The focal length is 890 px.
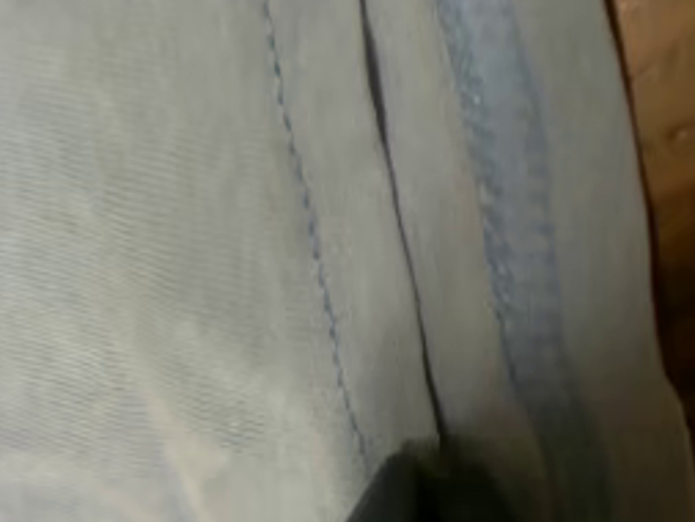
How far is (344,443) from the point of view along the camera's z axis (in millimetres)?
105

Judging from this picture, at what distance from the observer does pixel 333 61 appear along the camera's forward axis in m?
0.087

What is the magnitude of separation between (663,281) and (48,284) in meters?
0.073

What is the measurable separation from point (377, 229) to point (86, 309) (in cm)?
4.1

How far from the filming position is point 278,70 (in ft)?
0.293

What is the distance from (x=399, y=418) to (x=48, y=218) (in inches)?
1.88

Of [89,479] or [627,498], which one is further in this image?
[89,479]

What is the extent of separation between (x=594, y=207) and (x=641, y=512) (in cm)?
3.4

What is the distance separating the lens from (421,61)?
3.26 inches

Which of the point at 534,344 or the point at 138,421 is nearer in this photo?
the point at 534,344

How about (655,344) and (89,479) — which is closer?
(655,344)

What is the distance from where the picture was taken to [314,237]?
0.096 metres

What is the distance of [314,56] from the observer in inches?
3.43

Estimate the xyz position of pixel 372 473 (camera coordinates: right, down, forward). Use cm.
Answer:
(0.3, 2.4, 10.5)

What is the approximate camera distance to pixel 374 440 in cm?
10.3

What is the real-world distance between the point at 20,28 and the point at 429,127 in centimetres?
4.8

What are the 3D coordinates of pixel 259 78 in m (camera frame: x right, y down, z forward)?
(-0.009, -0.019, 0.091)

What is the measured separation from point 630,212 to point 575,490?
0.032 m

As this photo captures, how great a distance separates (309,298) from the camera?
9.9 centimetres

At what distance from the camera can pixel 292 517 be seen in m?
0.112

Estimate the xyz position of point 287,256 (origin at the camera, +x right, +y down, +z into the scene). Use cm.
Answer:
(-0.6, -0.1, 9.8)
